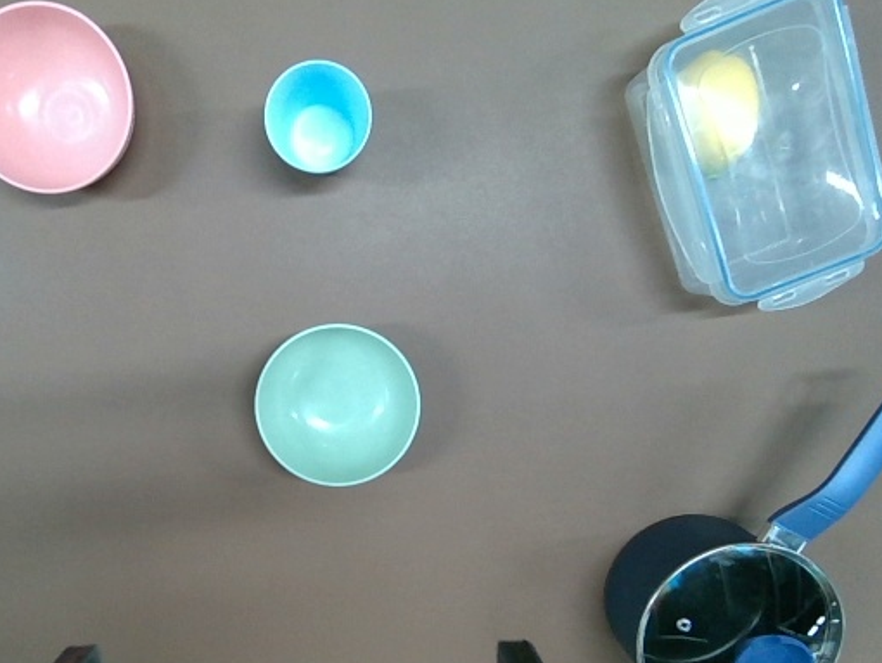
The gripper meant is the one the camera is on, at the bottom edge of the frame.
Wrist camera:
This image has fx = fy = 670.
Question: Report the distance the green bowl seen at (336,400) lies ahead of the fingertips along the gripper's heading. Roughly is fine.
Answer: about 0.43 metres

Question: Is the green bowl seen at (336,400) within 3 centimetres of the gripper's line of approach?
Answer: yep

